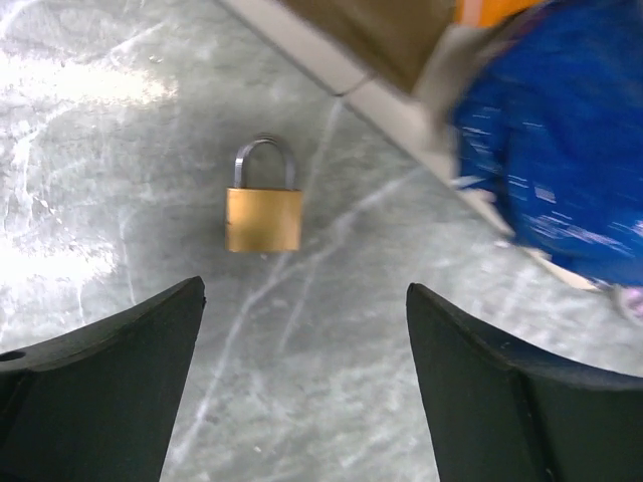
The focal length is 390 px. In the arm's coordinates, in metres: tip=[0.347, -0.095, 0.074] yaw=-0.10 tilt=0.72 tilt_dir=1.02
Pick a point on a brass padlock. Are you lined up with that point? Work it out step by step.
Brass padlock: at (264, 216)
Going straight down, the gripper lands at: (270, 254)
Gap right in the picture ≈ -0.003 m
Gap up in the picture ≈ 0.020 m
Picture right, in the arm's axes = (cos(yaw), sin(yaw)) = (cos(-0.10), sin(-0.10)) = (0.995, -0.100)
Picture up, in the arm's axes = (-sin(yaw), cos(yaw)) = (0.100, 0.995)
Move = gap right * picture right + gap up * picture up = -0.003 * (0.995, -0.100) + 0.020 * (0.100, 0.995) = (-0.001, 0.020) m
Goal = tip + move = (0.347, -0.095) + (-0.001, 0.020) = (0.346, -0.075) m
Length of the move = sqrt((-0.001)^2 + 0.020^2) = 0.02002 m
Lined up (within 0.02 m)? 0.02002 >= 0.02, so no
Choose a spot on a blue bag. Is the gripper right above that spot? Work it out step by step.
Blue bag: at (548, 123)
Going straight down, the gripper lands at: (270, 254)
Gap right in the picture ≈ 0.091 m
Gap up in the picture ≈ 0.063 m
Picture right, in the arm's axes = (cos(yaw), sin(yaw)) = (cos(-0.10), sin(-0.10)) = (0.995, -0.100)
Picture up, in the arm's axes = (-sin(yaw), cos(yaw)) = (0.100, 0.995)
Move = gap right * picture right + gap up * picture up = 0.091 * (0.995, -0.100) + 0.063 * (0.100, 0.995) = (0.097, 0.054) m
Goal = tip + move = (0.347, -0.095) + (0.097, 0.054) = (0.444, -0.041) m
Length of the move = sqrt(0.097^2 + 0.054^2) = 0.111 m
Lined up (within 0.02 m)? 0.111 >= 0.02, so no
